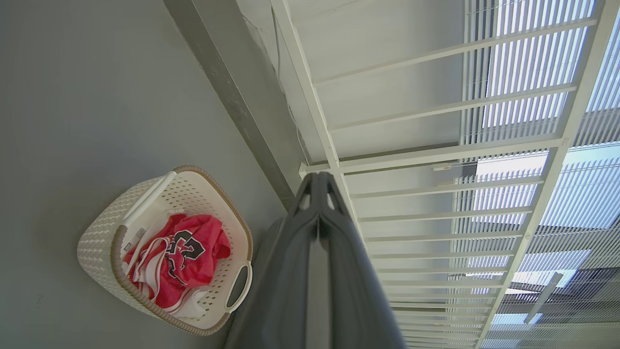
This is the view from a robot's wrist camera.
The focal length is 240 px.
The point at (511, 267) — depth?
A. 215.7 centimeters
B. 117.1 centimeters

B.

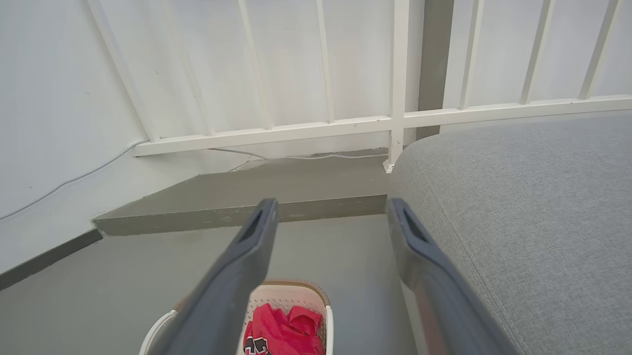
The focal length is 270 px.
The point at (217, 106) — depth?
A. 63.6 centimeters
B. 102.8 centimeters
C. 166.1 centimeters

B.

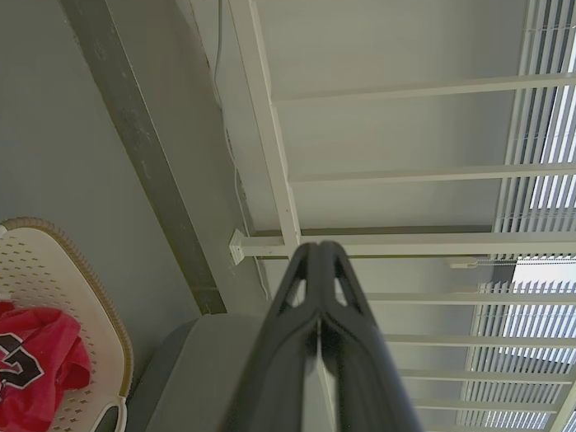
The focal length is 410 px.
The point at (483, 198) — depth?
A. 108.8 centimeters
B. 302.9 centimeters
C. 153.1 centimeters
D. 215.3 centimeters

A.

